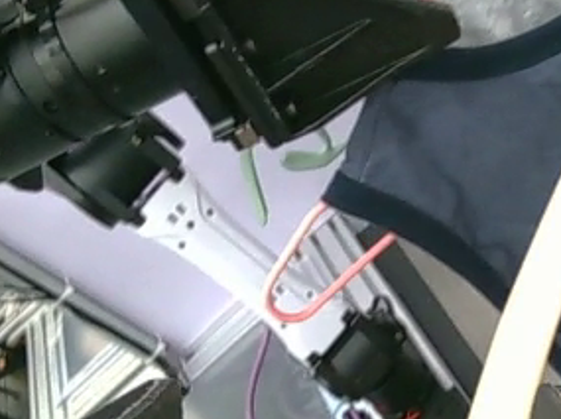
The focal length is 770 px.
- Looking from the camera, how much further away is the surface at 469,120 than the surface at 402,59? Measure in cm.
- 4.8 centimetres
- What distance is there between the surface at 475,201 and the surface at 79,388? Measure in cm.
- 94.8 centimetres
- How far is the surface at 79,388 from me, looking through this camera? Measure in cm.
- 118.3 centimetres
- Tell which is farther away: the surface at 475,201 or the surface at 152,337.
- The surface at 152,337
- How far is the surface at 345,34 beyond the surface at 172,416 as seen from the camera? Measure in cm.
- 14.8 centimetres
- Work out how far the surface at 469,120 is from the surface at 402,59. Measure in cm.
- 6.4 centimetres
